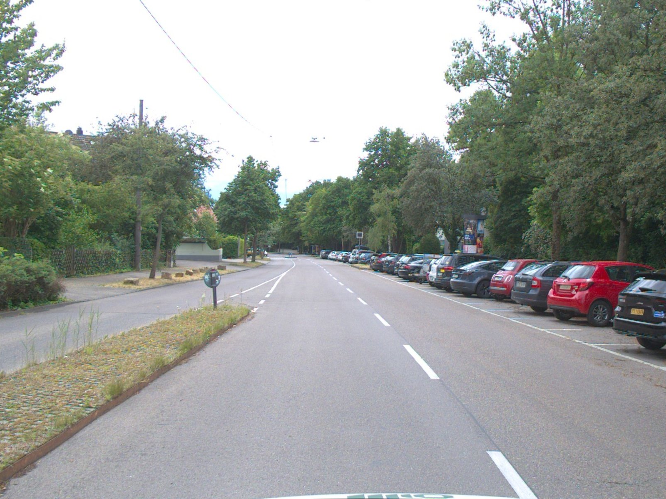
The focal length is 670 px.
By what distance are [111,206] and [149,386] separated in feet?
104

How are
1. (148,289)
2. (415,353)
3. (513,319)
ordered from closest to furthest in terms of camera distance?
(415,353) < (513,319) < (148,289)

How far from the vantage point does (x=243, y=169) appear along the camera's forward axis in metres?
63.0

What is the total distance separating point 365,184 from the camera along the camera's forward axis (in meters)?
76.6

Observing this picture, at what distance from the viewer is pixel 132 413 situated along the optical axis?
6404 millimetres

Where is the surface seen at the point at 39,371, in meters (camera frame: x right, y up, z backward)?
(-3.39, -1.35, -7.95)

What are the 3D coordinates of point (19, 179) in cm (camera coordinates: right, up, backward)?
(-1018, 216, -2239)

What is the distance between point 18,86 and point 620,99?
15769 mm

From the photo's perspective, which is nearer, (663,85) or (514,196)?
(663,85)

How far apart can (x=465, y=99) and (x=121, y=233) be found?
19787 millimetres

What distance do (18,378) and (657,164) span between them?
14.7 m

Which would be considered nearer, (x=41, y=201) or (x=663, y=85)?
(x=663, y=85)

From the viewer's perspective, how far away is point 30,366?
8363 mm

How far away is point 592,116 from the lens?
21.4 meters

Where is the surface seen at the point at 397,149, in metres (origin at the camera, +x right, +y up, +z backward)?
(7.68, 11.22, -79.06)

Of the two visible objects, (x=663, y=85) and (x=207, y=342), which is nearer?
(x=207, y=342)

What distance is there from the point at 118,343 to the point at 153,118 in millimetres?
36202

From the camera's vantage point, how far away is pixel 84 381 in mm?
7231

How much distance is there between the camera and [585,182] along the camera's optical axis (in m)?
20.2

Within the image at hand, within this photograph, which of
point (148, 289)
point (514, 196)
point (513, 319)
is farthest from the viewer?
point (514, 196)

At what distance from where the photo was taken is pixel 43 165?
2324 centimetres

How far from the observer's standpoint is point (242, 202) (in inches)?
2411

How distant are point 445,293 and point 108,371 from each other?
67.5 feet
